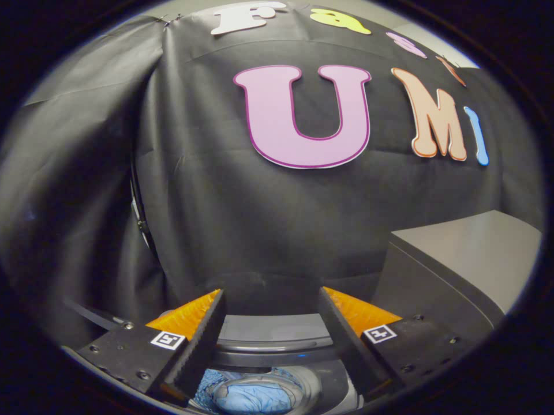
Q1. Which one is deeper in the image, the big black cloth wall at pixel column 222, row 219 or the small square black-and-white marker at pixel column 168, row 339?
A1. Of the small square black-and-white marker at pixel column 168, row 339 and the big black cloth wall at pixel column 222, row 219, the one with the larger depth is the big black cloth wall.

Q2. Can you tell how far the orange wedge-shaped block at pixel column 184, row 316 is from the camera?
A2. The z-distance from the camera to the orange wedge-shaped block at pixel column 184, row 316 is 0.091 metres.

Q3. Depth reading at the surface at column 190, row 109?
A3. From where the picture was taken, the surface at column 190, row 109 is about 0.358 metres away.

Q4. So how much further back is the surface at column 214, row 267 than the surface at column 314, row 80, then?
A4. Seen from the camera, the surface at column 214, row 267 lies further off than the surface at column 314, row 80 by about 0.097 metres.

Q5. distance from camera to the surface at column 215, row 175?
A5. The surface at column 215, row 175 has a depth from the camera of 0.396 metres.

Q6. Estimate the distance from the camera to the surface at column 210, row 271.
A6. Relative to the camera, the surface at column 210, row 271 sits at a depth of 0.438 metres.

Q7. does the camera sit more than 0.2 metres from the surface at column 266, row 174
(yes/no)
A7. Yes

